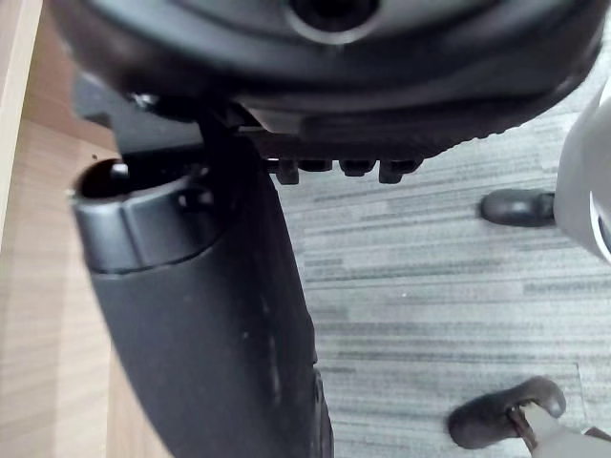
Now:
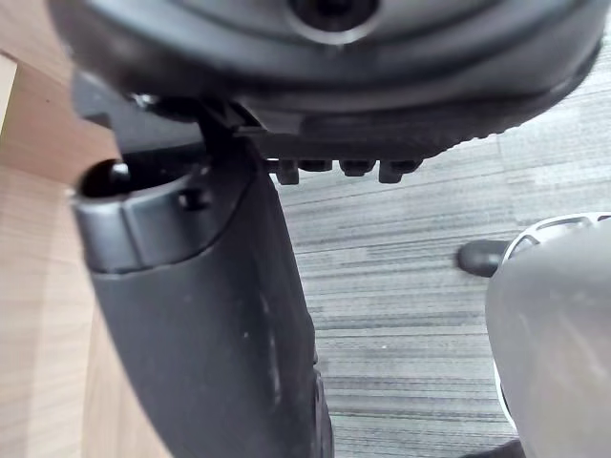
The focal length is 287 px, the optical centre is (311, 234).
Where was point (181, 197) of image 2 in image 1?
on the gripper
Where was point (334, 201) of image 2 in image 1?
hidden
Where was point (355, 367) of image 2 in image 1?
[375, 315]
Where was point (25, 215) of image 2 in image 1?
[49, 168]
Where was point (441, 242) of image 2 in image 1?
[464, 193]
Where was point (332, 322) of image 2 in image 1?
[352, 273]
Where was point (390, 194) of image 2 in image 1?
hidden
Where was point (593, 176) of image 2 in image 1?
out of view
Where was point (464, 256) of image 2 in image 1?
[487, 206]
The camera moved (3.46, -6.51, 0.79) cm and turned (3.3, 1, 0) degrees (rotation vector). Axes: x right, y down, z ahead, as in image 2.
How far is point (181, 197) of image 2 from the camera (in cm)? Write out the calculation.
In image 1: it moves with the camera, so can't triangulate
Depth ≈ 5.2 cm
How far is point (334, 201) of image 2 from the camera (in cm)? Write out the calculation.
In image 1: hidden, so can't triangulate
Depth ≈ 65.3 cm
